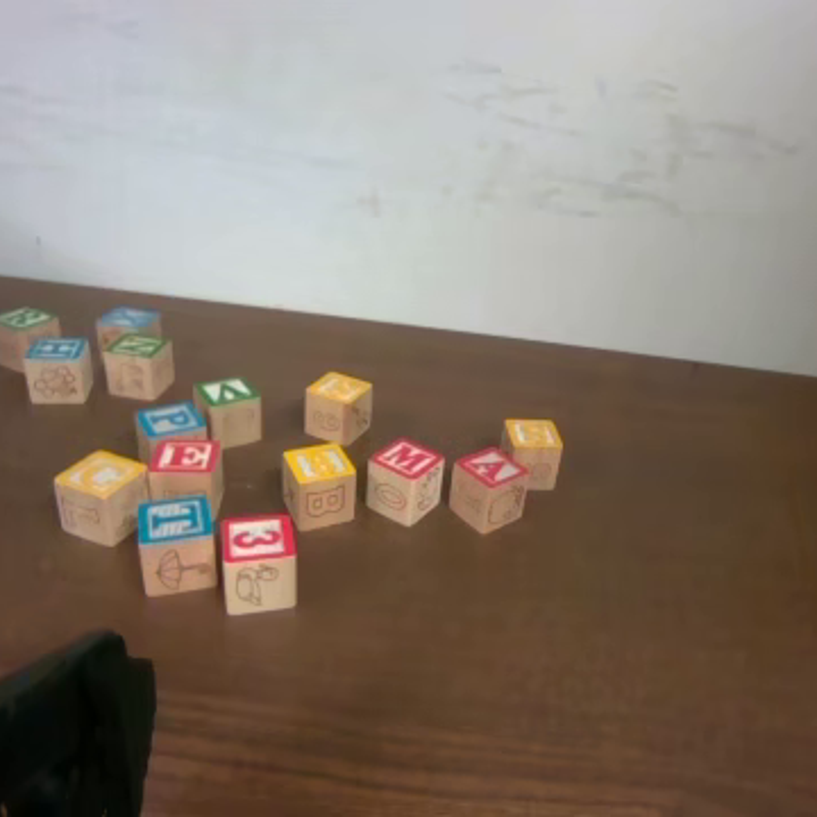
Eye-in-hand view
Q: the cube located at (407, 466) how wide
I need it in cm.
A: 4.2 cm.
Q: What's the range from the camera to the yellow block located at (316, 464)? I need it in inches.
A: 15.0 in.
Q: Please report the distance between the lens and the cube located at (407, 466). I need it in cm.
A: 39.2 cm.
